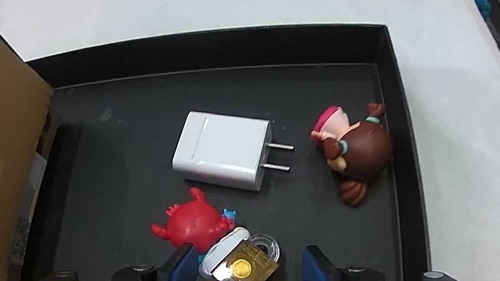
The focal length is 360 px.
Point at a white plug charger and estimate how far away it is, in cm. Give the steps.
Location: (223, 151)
Edges: (227, 186), (239, 117)
Size in the image = √((239 - 227)² + (186 - 117)²) = 70 px
Actual size ≈ 3.7 cm
Depth = focal length · actual size / size in the image = 360 · 3.7 / 70 = 19.0 cm
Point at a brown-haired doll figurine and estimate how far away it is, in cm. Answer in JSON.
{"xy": [359, 151], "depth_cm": 16.7}
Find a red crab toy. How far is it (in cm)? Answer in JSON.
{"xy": [193, 224], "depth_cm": 14.0}
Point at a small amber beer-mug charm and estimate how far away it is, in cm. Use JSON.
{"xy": [242, 272], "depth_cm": 12.7}
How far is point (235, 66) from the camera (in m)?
0.231
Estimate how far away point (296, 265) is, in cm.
17.3
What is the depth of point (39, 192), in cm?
21.5
